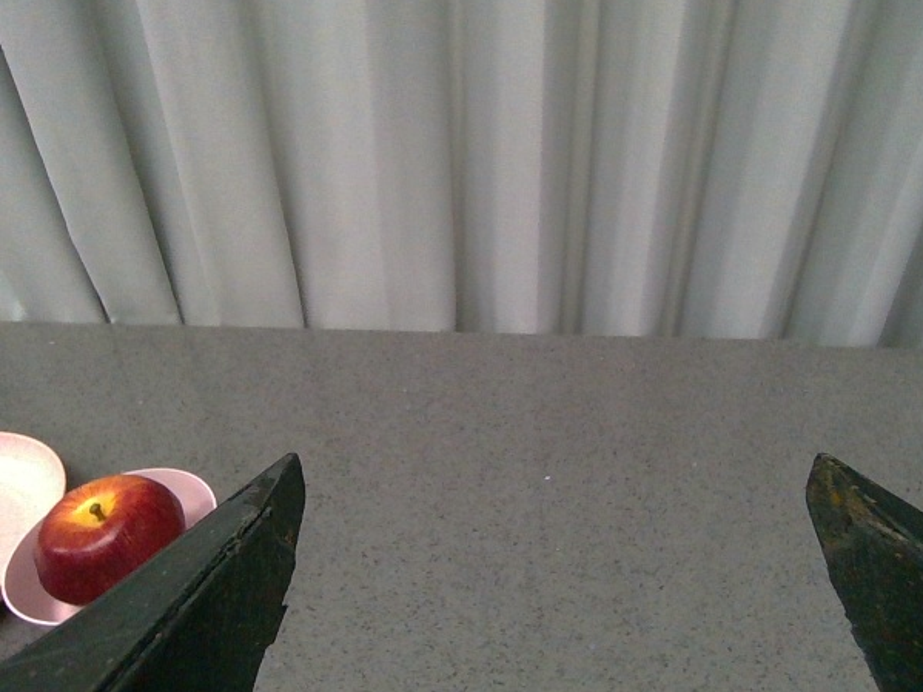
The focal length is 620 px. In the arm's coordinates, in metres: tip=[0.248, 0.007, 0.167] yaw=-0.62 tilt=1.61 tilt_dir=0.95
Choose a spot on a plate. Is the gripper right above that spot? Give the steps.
Plate: pixel (25, 597)
Where the gripper would land: below the picture
Error right in the picture: about -0.303 m
Error up in the picture: about 0.178 m
Picture right, in the arm's axes = (cos(yaw), sin(yaw)) = (cos(-0.62), sin(-0.62)) = (0.814, -0.581)
Picture up, in the arm's axes = (-sin(yaw), cos(yaw)) = (0.581, 0.814)
Move = error right * picture right + error up * picture up = -0.303 * (0.814, -0.581) + 0.178 * (0.581, 0.814) = (-0.143, 0.321) m
Goal = tip + move = (0.248, 0.007) + (-0.143, 0.321) = (0.105, 0.328) m
Distance to move = sqrt((-0.143)^2 + 0.321^2) = 0.351 m
Lined up (within 0.02 m)? 0.351 >= 0.02, so no
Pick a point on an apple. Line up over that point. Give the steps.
Apple: pixel (108, 524)
Where the gripper would land: below the picture
Error right in the picture: about -0.233 m
Error up in the picture: about 0.179 m
Picture right, in the arm's axes = (cos(yaw), sin(yaw)) = (cos(-0.62), sin(-0.62)) = (0.814, -0.581)
Picture up, in the arm's axes = (-sin(yaw), cos(yaw)) = (0.581, 0.814)
Move = error right * picture right + error up * picture up = -0.233 * (0.814, -0.581) + 0.179 * (0.581, 0.814) = (-0.086, 0.281) m
Goal = tip + move = (0.248, 0.007) + (-0.086, 0.281) = (0.162, 0.288) m
Distance to move = sqrt((-0.086)^2 + 0.281^2) = 0.294 m
Lined up to begin with (within 0.02 m)? 0.294 >= 0.02, so no
